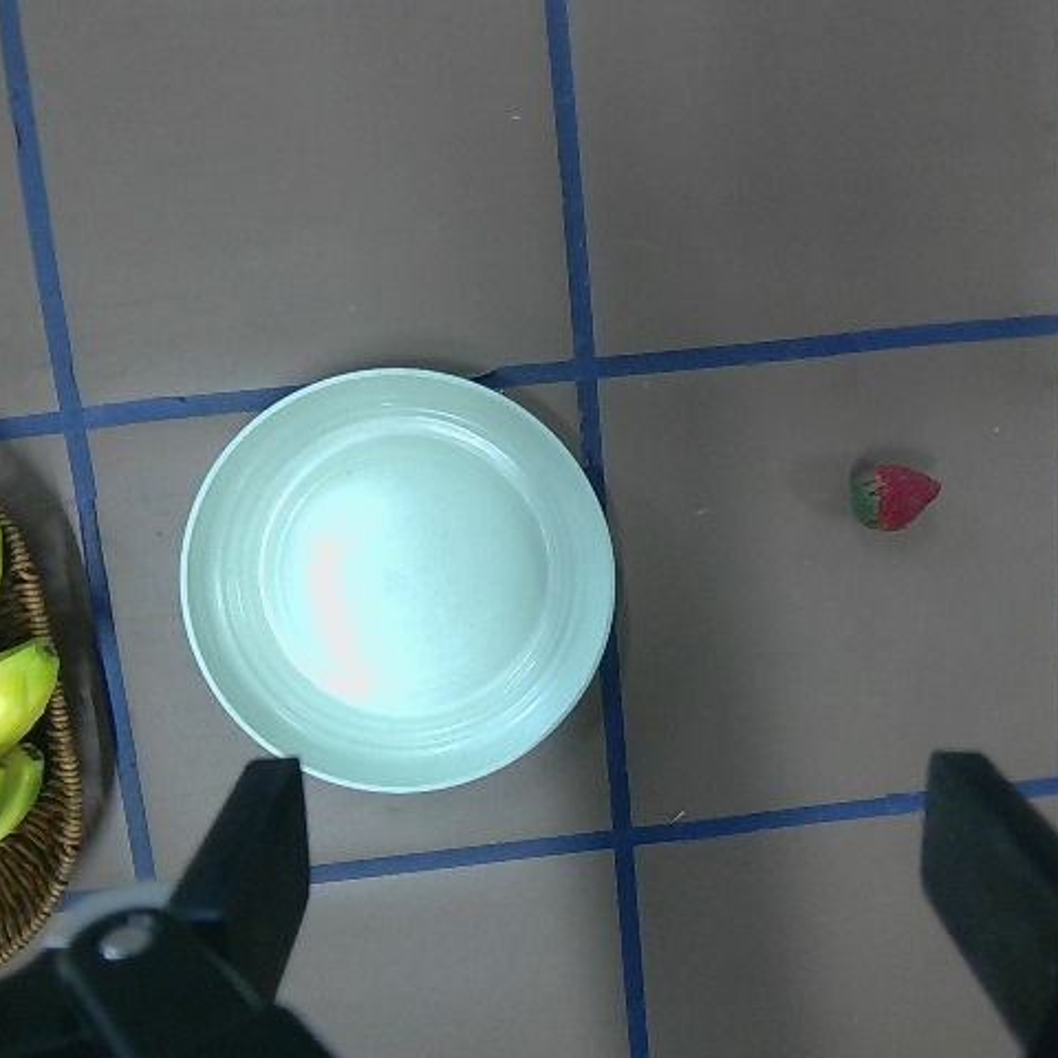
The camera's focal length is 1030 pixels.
In this picture, how far from the camera is the red strawberry?
A: 0.475 meters B: 0.178 meters C: 0.776 meters D: 0.291 meters
A
Depth of the plate from the viewer?
A: 0.486 meters B: 0.246 meters
A
For my lab report, what is the width of the red strawberry?
A: 0.023 meters B: 0.091 meters C: 0.036 meters D: 0.058 meters
C
The plate — how wide is it in reality?
A: 0.430 meters B: 0.196 meters
B
